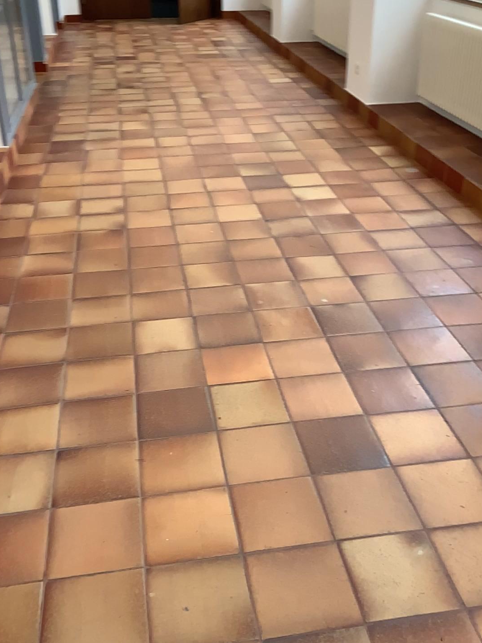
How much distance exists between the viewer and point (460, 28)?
449 centimetres

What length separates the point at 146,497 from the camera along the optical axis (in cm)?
206

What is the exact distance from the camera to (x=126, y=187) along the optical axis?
14.4 feet

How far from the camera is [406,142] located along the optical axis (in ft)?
16.2

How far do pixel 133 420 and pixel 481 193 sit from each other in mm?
2649

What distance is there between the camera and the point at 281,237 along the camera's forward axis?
368cm

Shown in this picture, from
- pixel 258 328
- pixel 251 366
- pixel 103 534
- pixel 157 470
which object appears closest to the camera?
pixel 103 534

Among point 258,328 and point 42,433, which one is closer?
point 42,433

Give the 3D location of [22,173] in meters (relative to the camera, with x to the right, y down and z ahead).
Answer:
(-1.40, -0.94, 4.55)

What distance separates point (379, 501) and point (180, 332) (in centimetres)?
114

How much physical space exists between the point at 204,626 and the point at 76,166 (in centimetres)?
363

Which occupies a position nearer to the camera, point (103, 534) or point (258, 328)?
point (103, 534)

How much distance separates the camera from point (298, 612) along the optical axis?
1716 millimetres

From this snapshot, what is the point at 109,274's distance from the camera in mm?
3322

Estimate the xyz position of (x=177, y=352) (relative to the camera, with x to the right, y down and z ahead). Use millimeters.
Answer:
(-242, 118, 2728)

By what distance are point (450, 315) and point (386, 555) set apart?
1.37 meters

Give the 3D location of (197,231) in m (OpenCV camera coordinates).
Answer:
(-0.23, -0.48, 3.77)

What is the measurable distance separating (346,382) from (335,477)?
50 centimetres

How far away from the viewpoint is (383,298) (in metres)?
3.10

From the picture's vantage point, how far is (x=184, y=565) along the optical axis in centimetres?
184

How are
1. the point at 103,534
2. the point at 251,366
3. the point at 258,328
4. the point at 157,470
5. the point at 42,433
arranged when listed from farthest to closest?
the point at 258,328 > the point at 251,366 > the point at 42,433 > the point at 157,470 > the point at 103,534

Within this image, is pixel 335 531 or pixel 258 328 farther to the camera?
pixel 258 328

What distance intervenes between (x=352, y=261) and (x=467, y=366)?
0.96m
